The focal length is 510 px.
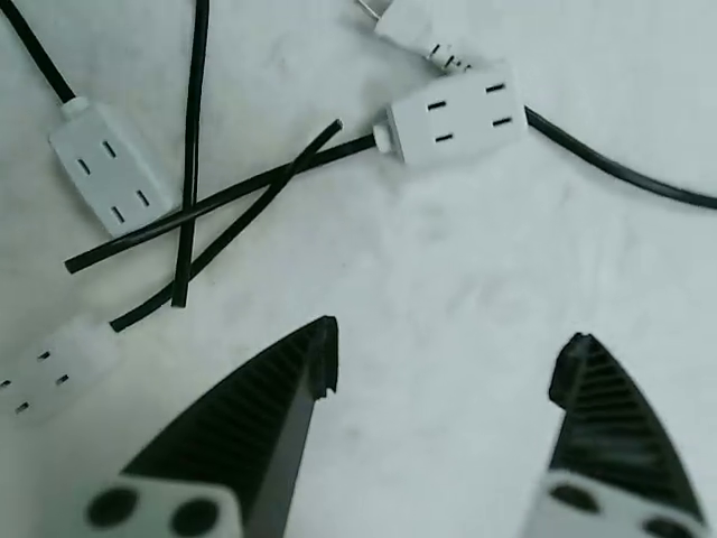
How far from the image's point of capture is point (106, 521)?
0.069 m

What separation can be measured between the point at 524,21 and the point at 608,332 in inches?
5.28

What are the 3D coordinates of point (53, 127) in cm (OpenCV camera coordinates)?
(-12.9, -5.8, 22.0)

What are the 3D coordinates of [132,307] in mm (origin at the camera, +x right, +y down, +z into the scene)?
(-100, 21, 233)

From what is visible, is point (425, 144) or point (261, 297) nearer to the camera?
point (425, 144)

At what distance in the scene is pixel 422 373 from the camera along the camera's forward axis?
0.749 feet

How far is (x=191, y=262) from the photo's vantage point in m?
0.211

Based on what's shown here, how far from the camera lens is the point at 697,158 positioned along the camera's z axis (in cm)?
20.8

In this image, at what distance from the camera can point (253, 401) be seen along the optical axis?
0.330 feet

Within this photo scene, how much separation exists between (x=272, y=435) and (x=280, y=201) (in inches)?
5.58

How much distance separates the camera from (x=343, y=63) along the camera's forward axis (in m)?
0.207

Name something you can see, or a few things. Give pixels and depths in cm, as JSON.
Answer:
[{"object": "two-prong plug", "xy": [417, 27], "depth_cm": 19.3}, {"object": "socket", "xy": [459, 112], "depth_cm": 18.5}]

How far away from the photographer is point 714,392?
22.1 centimetres

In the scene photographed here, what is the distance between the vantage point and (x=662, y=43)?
20.2cm

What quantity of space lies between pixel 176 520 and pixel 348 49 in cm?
18.3

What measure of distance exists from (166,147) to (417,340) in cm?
13.5

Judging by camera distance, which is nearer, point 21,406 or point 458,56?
point 458,56
